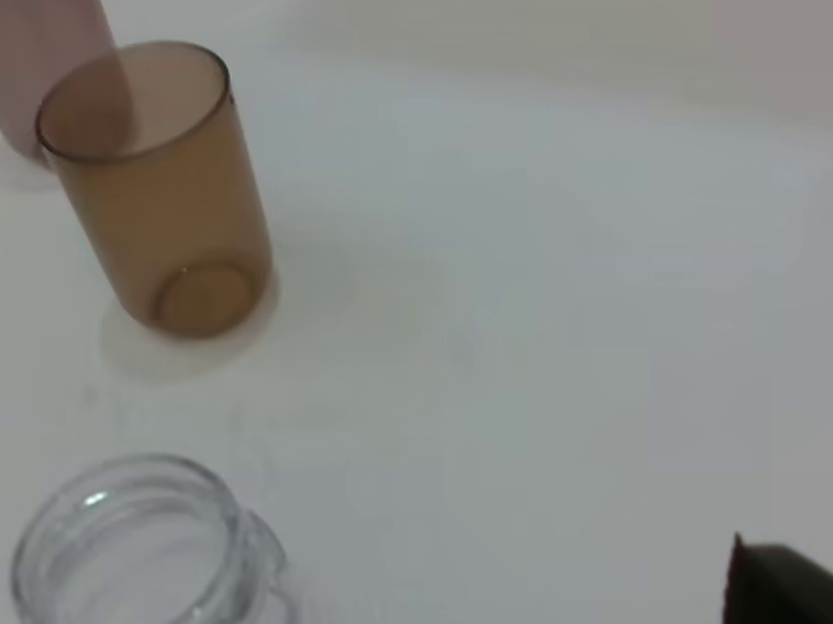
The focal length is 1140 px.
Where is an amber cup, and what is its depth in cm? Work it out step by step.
Position in the image: (139, 128)
Opposite edges: (120, 50), (190, 335)
Apparent size = sqrt((190 - 120)^2 + (335 - 50)^2) = 293 px
Physical size ≈ 10.6 cm
Depth = focal length * physical size / apparent size = 1140 * 10.6 / 293 = 41.2 cm
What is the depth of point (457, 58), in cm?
52.1
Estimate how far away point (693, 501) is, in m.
0.337
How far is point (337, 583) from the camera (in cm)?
34.7
